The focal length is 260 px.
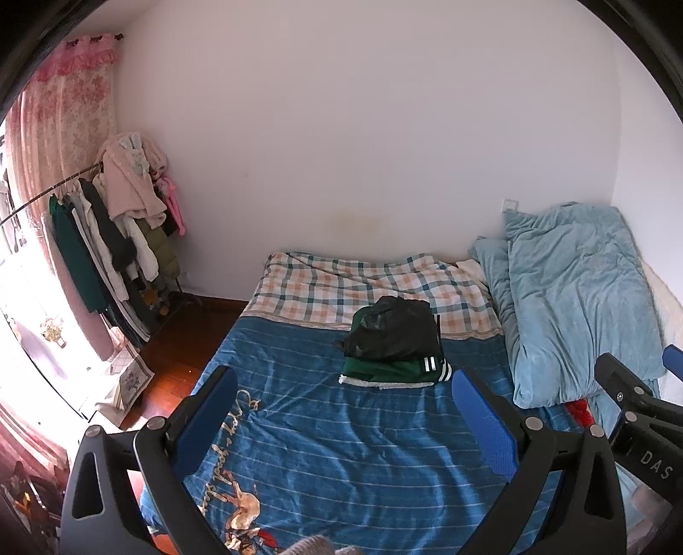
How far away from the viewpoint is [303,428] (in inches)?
27.58

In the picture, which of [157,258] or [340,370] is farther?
[157,258]

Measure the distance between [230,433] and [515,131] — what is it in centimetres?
174.0

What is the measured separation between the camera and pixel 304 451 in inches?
25.20

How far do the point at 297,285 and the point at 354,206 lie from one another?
0.507m

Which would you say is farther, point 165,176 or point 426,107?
point 165,176

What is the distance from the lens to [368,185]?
1241mm

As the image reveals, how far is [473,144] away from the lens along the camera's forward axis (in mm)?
1003

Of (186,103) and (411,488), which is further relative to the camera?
(186,103)

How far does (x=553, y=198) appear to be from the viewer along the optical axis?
3.409ft

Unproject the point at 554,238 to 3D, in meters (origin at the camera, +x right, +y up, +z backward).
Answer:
(1.100, 0.279, -1.007)

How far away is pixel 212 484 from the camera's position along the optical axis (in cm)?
52.3

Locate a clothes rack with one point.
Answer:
(106, 239)

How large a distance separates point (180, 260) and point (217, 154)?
92.8 centimetres

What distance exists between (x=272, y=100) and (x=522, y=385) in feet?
5.459

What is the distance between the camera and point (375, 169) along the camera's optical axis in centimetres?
118.5

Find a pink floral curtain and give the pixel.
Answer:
(64, 120)

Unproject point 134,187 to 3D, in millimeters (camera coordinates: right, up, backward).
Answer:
(-1312, 656, -1157)

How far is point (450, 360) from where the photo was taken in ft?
3.019
